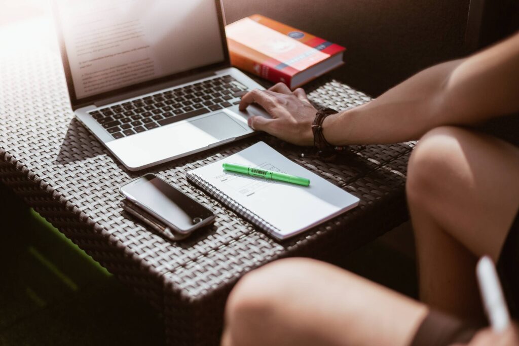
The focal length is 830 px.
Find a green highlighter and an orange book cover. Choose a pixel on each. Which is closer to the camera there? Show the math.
Green highlighter: pixel (266, 174), depth: about 113.9 cm
Orange book cover: pixel (276, 48), depth: about 145.6 cm
Depths: 113.9 < 145.6
Answer: green highlighter
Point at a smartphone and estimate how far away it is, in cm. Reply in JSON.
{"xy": [168, 203], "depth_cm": 108.1}
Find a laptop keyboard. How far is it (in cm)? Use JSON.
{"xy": [170, 106], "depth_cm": 131.1}
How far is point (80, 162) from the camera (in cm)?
117.9
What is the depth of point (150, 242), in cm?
103.9
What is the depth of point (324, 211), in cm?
107.8
